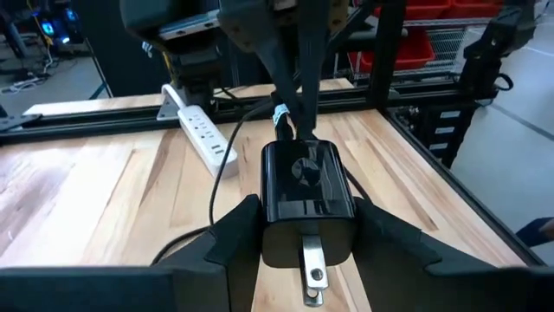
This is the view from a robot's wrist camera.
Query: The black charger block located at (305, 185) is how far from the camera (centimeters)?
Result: 9.6 centimeters, roughly.
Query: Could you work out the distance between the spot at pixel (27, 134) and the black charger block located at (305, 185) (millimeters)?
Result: roughly 637 millimeters
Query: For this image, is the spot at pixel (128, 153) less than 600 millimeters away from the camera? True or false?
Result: true
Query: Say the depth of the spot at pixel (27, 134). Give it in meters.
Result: That's 0.514 meters.
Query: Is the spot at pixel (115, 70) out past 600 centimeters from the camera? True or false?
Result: false
